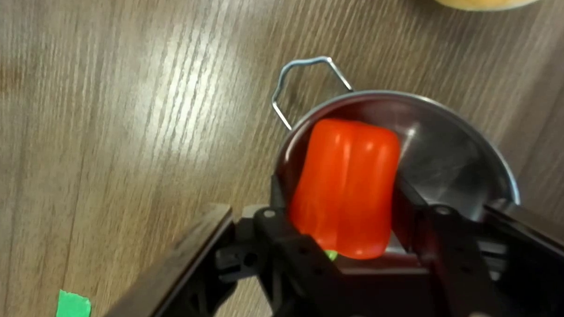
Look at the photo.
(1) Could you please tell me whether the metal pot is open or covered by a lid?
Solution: Open, with no lid on.
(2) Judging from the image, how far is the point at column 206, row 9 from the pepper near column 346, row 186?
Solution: Around 11.3 cm
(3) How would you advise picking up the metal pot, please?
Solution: Lift it by its wire handle.
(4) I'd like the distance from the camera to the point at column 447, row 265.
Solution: Around 8.9 cm
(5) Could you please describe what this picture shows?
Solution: A black gripper holds a shiny orange-red object with a bit of green over a silver metal pot on a wooden surface.
